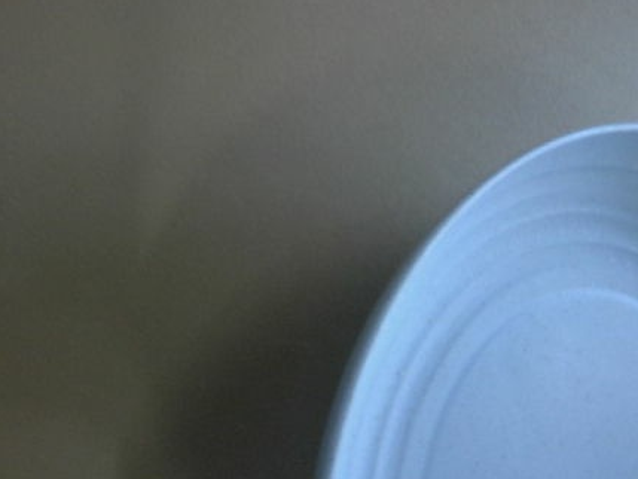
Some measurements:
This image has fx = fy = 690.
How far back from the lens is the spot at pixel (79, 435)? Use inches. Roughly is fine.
7
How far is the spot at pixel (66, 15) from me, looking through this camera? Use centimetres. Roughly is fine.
18
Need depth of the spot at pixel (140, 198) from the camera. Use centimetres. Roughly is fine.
19
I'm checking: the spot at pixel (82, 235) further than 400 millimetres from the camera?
no
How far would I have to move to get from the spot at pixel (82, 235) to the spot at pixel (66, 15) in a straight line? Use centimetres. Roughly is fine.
6
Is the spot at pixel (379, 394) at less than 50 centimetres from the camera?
yes
